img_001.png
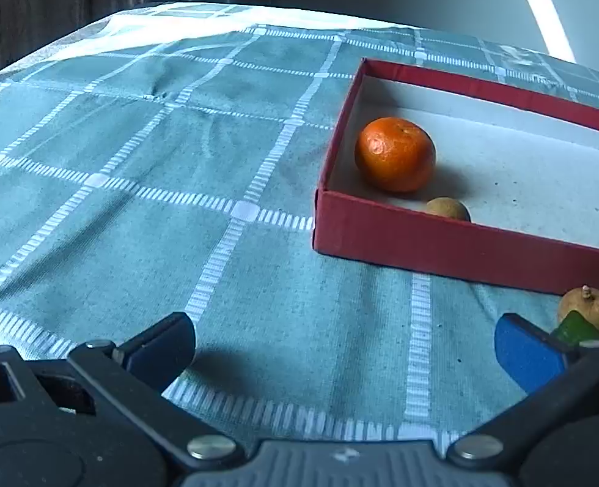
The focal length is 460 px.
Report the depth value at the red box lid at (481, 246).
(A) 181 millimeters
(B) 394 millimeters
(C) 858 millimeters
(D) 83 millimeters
A
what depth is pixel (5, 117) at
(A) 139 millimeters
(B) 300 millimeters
B
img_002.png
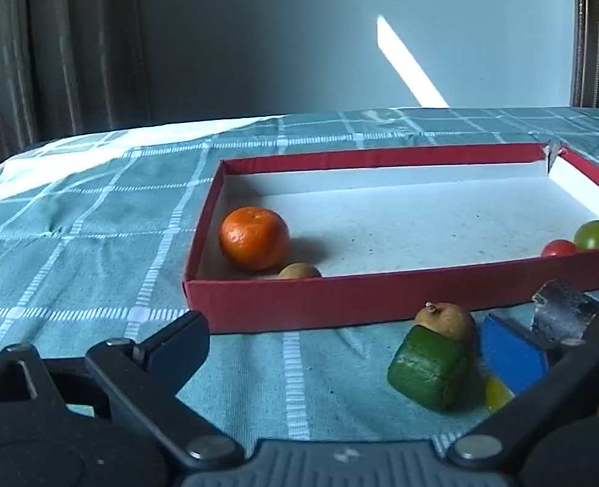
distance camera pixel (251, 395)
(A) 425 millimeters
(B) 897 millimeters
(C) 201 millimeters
C
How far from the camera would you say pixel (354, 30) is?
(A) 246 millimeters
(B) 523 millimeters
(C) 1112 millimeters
C
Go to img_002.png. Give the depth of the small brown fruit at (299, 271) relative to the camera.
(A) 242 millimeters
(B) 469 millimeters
A
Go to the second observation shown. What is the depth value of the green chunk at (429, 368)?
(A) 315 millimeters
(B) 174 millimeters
B
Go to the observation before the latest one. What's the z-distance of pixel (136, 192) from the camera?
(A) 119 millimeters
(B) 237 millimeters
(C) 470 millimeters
B
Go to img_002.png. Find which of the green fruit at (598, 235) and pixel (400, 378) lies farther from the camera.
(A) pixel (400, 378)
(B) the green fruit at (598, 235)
B
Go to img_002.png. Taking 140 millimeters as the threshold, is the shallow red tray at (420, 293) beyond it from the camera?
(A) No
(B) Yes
B
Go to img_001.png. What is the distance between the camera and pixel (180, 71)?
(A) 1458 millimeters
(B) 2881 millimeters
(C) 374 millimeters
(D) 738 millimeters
C
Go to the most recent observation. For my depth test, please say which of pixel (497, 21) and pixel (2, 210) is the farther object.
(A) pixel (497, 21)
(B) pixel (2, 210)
A
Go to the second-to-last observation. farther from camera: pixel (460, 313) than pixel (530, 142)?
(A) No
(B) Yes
A
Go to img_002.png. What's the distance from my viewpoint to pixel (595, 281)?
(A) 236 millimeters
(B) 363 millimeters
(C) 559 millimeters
A
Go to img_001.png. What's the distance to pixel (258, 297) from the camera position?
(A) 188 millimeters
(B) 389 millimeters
A
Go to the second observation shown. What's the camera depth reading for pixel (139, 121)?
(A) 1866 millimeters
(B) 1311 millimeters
B
